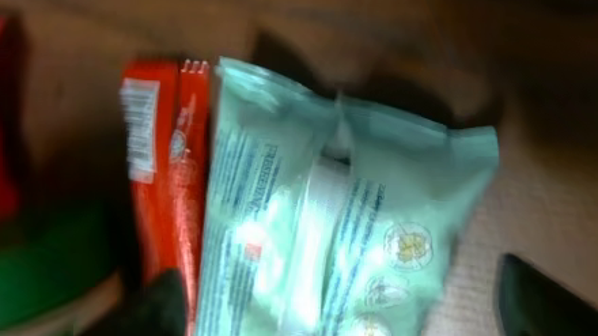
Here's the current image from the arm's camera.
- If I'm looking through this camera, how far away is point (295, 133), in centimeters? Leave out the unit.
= 12.4
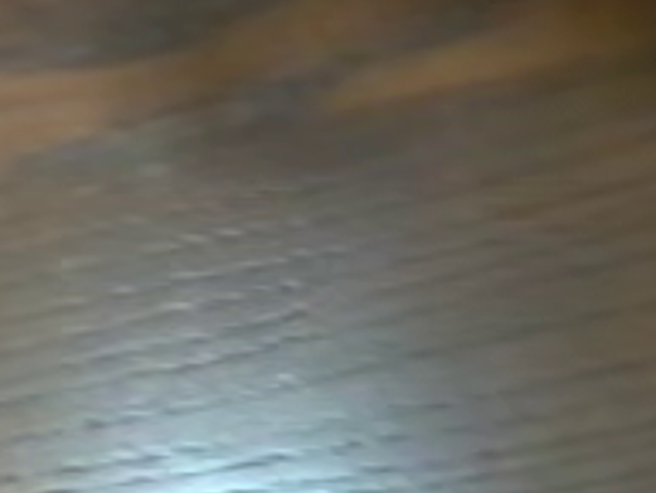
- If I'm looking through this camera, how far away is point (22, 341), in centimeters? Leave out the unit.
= 16.8
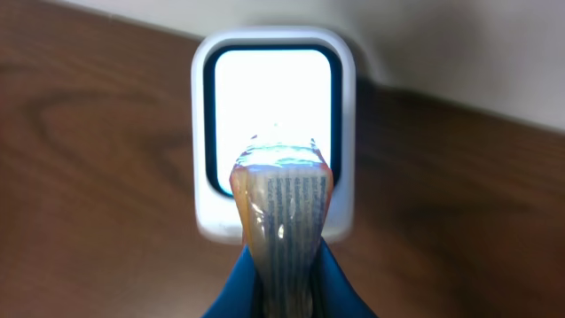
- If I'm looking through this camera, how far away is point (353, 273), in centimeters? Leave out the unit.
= 20.7
